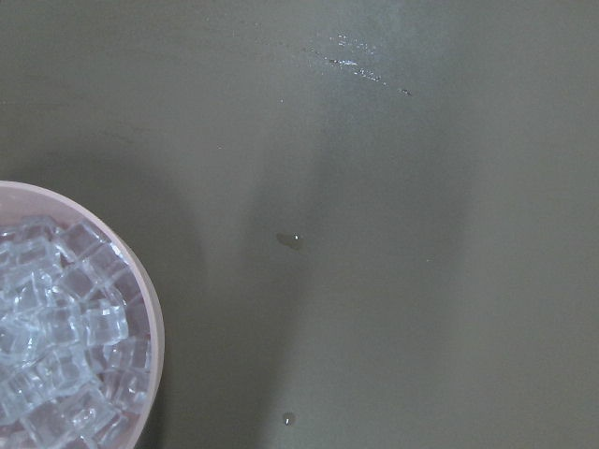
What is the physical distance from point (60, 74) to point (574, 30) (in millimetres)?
436

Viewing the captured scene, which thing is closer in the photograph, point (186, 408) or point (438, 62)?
point (186, 408)

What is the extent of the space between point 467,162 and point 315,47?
15.8 centimetres

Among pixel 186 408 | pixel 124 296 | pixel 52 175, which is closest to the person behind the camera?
pixel 124 296

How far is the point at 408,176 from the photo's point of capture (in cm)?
35.0

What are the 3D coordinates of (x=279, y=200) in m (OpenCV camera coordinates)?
(-0.017, -0.018, 0.347)

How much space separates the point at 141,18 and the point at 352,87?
189mm

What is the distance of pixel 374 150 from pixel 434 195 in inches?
2.37

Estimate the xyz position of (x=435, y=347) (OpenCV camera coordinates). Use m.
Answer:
(0.104, 0.096, 0.332)

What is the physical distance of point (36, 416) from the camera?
0.874ft

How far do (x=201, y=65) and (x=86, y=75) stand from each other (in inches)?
3.80

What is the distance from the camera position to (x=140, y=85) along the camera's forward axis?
36.0 centimetres

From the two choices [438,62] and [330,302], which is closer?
[330,302]

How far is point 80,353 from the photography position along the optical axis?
10.81 inches

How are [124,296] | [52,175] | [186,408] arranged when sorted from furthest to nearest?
[52,175]
[186,408]
[124,296]

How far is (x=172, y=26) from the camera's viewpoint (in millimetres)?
367

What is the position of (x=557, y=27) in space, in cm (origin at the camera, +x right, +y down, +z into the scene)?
(21.9, -16.7, 36.7)

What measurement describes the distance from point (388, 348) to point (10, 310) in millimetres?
261

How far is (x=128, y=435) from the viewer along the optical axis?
266 millimetres

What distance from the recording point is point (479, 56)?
0.36 metres

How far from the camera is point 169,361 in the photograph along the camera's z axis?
1.086 ft

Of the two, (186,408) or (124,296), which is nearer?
(124,296)

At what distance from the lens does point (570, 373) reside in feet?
1.08
